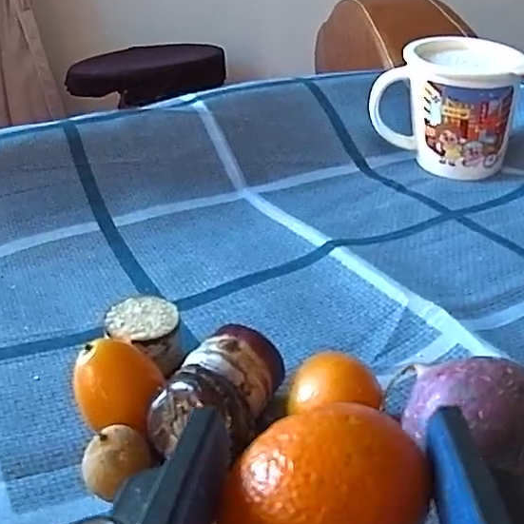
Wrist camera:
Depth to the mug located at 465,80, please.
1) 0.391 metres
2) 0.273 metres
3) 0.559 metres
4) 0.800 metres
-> 1
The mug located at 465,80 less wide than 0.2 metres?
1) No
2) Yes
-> 2
